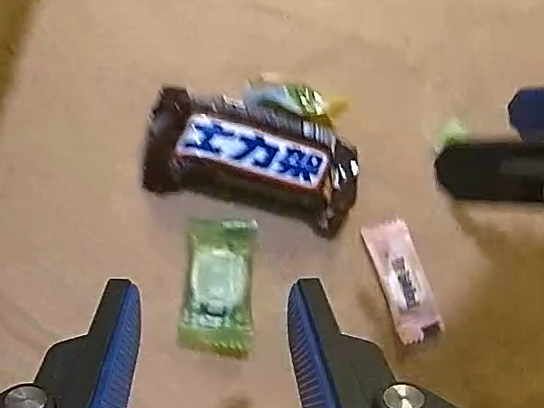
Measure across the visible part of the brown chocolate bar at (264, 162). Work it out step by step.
Actual size ≈ 8.0 cm
Opposite edges: (147, 133), (357, 186)
Apparent size = √((357 − 147)² + (186 − 133)²) = 217 px
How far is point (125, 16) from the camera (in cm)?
22.7
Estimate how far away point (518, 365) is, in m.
0.195
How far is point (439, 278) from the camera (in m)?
0.205
